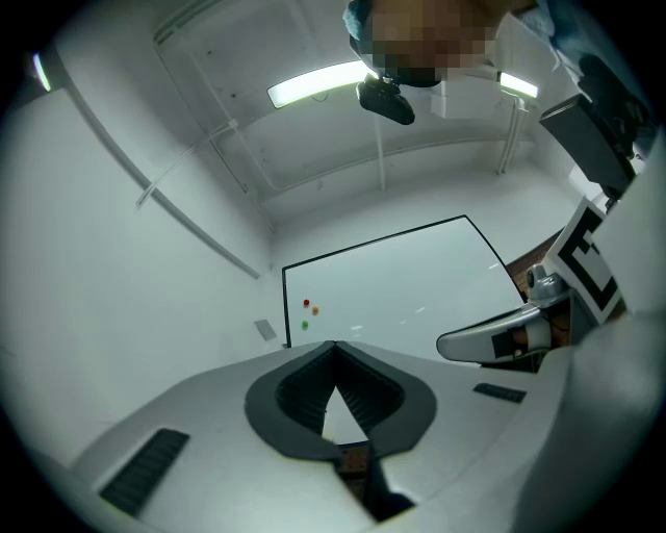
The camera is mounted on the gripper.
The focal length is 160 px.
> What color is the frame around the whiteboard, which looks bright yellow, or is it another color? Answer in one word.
Black
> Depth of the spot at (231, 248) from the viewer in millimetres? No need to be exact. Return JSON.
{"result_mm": 1263}
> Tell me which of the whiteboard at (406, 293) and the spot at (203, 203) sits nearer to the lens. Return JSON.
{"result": "whiteboard at (406, 293)"}
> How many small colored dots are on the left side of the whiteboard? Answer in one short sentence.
There are three small colored dots on the whiteboard.
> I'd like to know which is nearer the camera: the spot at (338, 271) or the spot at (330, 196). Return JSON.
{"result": "spot at (338, 271)"}
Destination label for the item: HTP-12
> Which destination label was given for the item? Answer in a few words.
HTP-12
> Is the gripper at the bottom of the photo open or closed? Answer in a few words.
Closed, with tips touching
